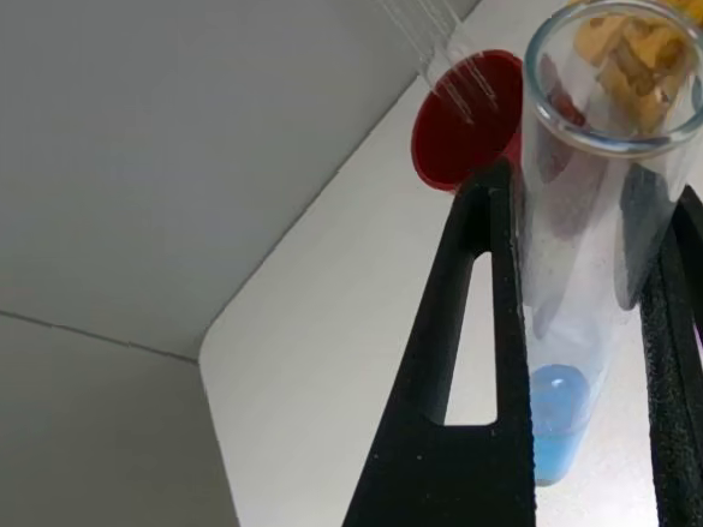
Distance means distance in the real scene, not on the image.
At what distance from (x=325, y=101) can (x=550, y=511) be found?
0.345 meters

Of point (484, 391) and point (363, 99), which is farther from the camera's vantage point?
point (363, 99)

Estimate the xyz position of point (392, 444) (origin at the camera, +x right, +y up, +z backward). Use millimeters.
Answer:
(5, -19, -83)

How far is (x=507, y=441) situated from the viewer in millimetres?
80

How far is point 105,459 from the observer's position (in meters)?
0.796

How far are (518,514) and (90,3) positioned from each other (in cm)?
49.5

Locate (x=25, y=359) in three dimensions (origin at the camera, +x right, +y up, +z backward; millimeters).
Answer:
(-252, -75, -682)

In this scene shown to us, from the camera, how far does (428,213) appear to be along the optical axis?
54.6 cm

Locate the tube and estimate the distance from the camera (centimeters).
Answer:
(602, 185), 9.0 centimeters

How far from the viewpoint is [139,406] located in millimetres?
763

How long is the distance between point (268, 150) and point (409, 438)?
21.52 inches

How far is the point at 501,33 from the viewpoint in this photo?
1.787 ft

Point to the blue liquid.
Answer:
[556,429]

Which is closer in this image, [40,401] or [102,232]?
[102,232]

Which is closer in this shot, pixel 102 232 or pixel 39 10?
pixel 39 10

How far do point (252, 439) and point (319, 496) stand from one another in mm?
95

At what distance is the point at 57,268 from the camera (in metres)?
0.630

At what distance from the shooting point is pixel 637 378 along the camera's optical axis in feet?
1.246

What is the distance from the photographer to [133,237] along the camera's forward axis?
2.075ft
